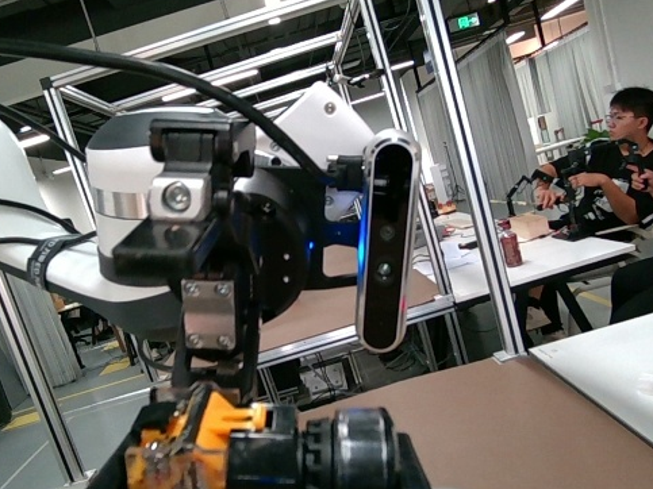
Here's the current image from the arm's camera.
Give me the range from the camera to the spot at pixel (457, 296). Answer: approx. 77.7 inches
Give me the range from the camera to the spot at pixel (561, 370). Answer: approx. 45.5 inches
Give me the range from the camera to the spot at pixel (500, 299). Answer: approx. 51.1 inches
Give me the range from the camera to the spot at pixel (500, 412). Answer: approx. 41.5 inches
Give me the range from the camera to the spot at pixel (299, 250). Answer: approx. 11.3 inches
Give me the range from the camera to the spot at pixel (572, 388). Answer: approx. 42.3 inches
